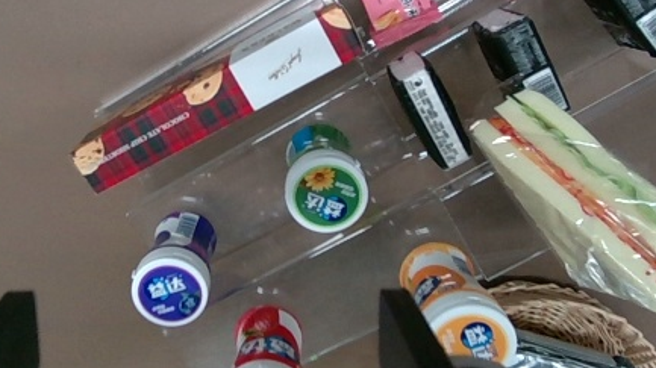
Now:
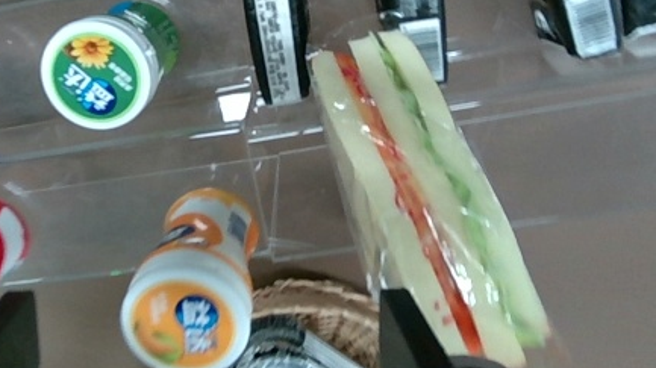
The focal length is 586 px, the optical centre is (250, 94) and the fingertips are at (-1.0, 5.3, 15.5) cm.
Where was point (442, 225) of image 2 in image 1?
[624, 216]
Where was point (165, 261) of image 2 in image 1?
[439, 307]
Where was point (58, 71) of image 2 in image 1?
[300, 201]
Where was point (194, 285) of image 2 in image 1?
[469, 316]
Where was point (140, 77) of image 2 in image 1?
[359, 185]
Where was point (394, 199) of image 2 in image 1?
[581, 209]
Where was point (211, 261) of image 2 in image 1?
[471, 296]
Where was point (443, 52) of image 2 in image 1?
[559, 88]
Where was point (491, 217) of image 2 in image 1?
out of view
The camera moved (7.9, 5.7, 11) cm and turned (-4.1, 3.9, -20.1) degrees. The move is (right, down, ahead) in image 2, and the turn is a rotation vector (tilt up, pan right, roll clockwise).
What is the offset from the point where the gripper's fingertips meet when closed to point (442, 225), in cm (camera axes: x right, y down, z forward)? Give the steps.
Same point in image 1: (624, 216)
Lens distortion: too large to triangulate
Depth: about 23.3 cm
Right of the camera = (x - centre x) * depth / focal length = (442 - 250) * 23.3 / 586 = 7.6 cm
Down from the camera = (y - centre y) * depth / focal length = (225 - 94) * 23.3 / 586 = 5.2 cm
Offset = (right, down, depth) - fingertips = (7.6, 5.2, 23.3) - (-1.0, 5.3, 15.5) = (8.6, -0.1, 7.8) cm
If I closed now, would that point be between the fingertips? no
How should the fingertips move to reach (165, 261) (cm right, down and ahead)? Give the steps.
Same point in image 1: (439, 307)
Lens distortion: small
Without the rotation = (439, 307) rotated by (4.1, -3.9, 20.1) degrees = (319, 301)
Parallax in x = 319 - 165 = 154 px
Pixels from centre = 319 - 250 = 69 px
Depth = (focal length * move right - pixels from centre * move ahead) / parallax = (586 * 7.9 - 69 * 11) / 154 = (4629.4 - 759) / 154 = 3870.4 / 154 = 25.1 cm
Right of the camera = (x - centre x) * depth / focal length = (165 - 250) * 25.1 / 586 = -3.6 cm
Down from the camera = (y - centre y) * depth / focal length = (261 - 94) * 25.1 / 586 = 7.2 cm
Offset = (right, down, depth) - fingertips = (-3.6, 7.2, 25.1) - (-1.0, 5.3, 15.5) = (-2.6, 1.9, 9.6) cm
If I closed now, would that point be between the fingertips? no
